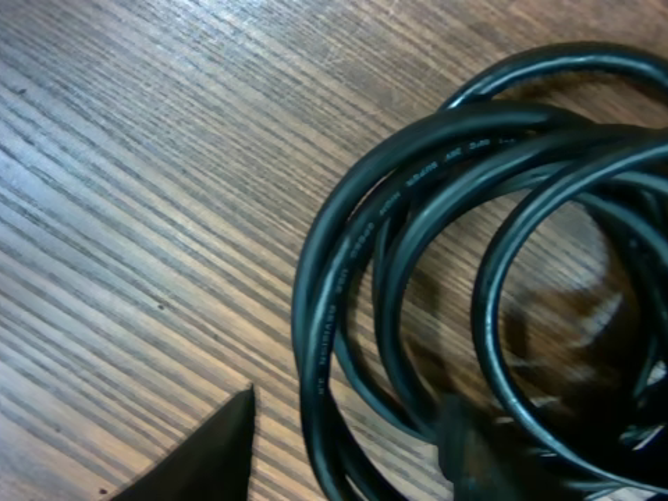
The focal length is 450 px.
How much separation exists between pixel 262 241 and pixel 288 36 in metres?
0.05

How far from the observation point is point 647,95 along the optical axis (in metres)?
0.09

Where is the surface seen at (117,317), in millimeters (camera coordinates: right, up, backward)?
(-67, -21, -142)

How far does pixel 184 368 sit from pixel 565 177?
12.0cm

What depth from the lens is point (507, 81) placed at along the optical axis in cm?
9.2

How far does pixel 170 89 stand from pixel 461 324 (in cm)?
9.7

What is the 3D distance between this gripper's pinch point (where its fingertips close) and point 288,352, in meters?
0.04

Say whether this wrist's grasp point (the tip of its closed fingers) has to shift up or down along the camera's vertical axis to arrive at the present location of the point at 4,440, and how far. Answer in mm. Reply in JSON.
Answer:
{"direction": "down", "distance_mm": 36}

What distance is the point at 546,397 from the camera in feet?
0.40

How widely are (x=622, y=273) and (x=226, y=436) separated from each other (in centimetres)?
9.7

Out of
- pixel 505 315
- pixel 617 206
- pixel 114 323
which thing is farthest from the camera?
pixel 114 323

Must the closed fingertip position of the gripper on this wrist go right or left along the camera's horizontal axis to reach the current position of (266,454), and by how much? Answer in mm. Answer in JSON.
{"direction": "left", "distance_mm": 26}

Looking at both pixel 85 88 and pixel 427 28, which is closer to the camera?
pixel 427 28

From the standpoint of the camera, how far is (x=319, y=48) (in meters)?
0.10

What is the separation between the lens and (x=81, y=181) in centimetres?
12.8

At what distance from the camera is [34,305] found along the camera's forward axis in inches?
5.78

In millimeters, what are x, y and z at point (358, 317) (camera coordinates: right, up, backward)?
(7, -18, -123)

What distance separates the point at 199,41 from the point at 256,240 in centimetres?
5.1

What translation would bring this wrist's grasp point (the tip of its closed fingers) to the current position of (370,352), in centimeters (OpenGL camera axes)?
(0.6, 0.6, -3.1)

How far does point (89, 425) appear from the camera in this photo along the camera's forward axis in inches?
6.30

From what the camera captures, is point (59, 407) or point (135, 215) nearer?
point (135, 215)

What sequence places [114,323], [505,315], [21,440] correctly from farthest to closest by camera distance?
[21,440]
[114,323]
[505,315]

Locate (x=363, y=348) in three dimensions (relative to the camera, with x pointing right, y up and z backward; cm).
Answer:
(0.9, -2.7, -12.6)

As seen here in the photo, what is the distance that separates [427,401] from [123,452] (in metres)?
0.11

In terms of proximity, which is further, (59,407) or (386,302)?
(59,407)

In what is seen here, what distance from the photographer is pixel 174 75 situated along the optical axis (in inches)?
4.46

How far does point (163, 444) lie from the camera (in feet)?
0.51
